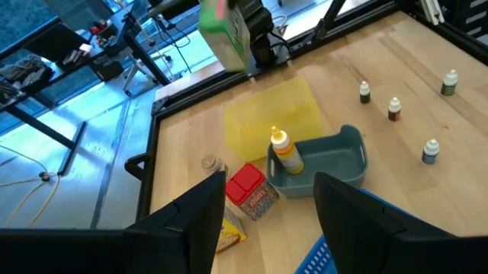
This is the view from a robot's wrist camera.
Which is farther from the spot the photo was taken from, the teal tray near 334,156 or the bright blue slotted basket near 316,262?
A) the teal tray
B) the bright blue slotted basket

A

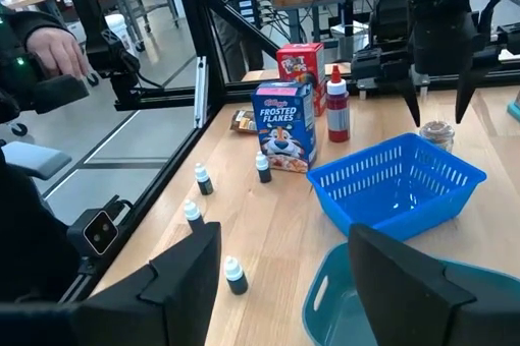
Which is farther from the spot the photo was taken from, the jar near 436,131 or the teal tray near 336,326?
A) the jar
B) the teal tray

A

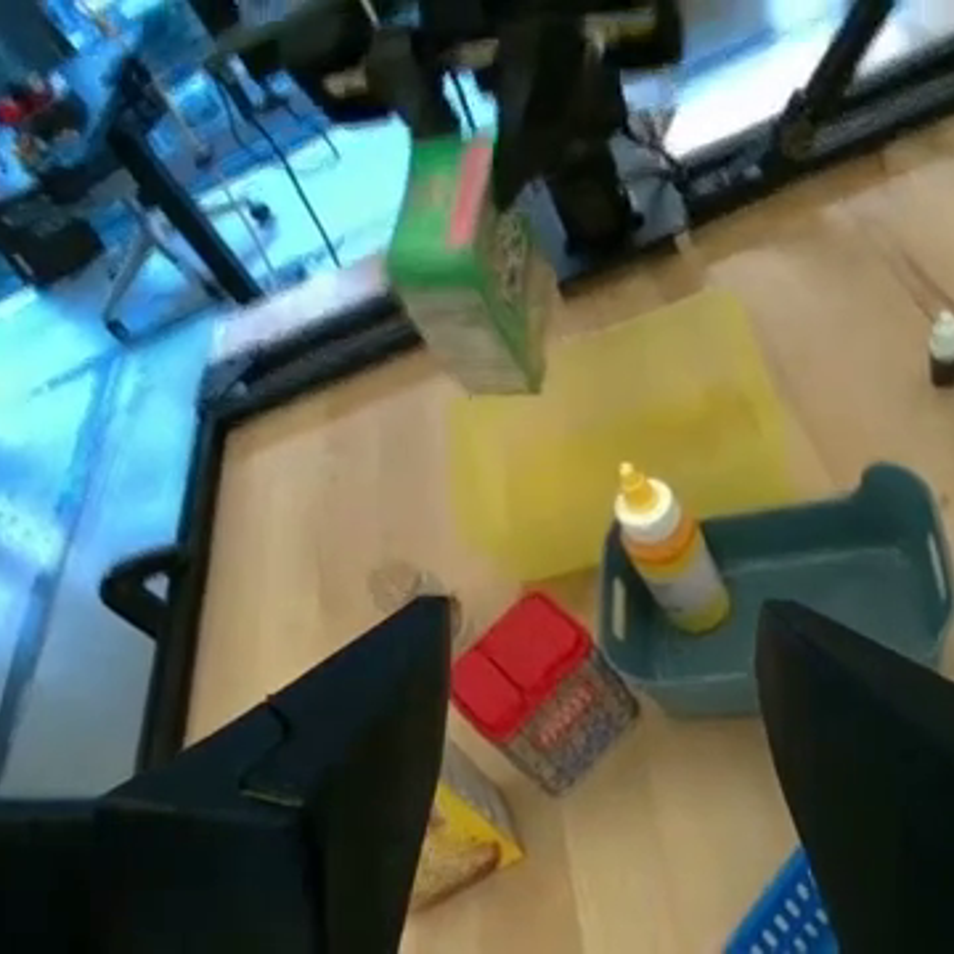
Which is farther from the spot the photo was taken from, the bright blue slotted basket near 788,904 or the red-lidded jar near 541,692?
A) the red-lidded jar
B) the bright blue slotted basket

A

